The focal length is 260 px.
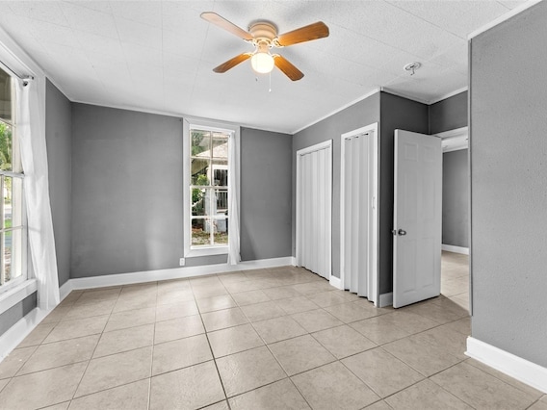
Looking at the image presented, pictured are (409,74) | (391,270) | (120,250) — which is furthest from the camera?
(120,250)

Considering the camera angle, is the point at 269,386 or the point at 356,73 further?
the point at 356,73

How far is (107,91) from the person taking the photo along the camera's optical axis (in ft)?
11.1

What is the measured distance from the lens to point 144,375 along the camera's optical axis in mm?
1946

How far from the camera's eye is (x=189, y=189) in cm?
433

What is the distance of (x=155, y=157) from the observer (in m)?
4.16

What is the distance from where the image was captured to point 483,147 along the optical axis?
2005 millimetres

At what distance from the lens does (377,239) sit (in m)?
3.09

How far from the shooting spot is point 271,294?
3.52 metres

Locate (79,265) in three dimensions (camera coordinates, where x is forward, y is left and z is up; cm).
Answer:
(378, 268, -83)

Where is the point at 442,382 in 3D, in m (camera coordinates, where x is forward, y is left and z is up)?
(1.77, -1.18, -1.24)

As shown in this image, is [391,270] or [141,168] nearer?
[391,270]

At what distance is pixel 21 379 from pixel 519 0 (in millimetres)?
4318

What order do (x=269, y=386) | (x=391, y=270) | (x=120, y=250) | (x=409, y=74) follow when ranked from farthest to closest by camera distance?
1. (x=120, y=250)
2. (x=391, y=270)
3. (x=409, y=74)
4. (x=269, y=386)

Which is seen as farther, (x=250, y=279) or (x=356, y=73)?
(x=250, y=279)

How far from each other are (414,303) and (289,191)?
2.86 meters

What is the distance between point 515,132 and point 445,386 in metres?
1.86

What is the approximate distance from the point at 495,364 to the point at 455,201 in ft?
17.6

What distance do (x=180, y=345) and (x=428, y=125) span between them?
385 cm

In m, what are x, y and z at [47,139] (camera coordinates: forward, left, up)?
(2.99, 2.45, 0.72)

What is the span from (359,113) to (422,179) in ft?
3.80

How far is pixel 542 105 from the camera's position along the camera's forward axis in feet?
5.50

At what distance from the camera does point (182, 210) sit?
169 inches
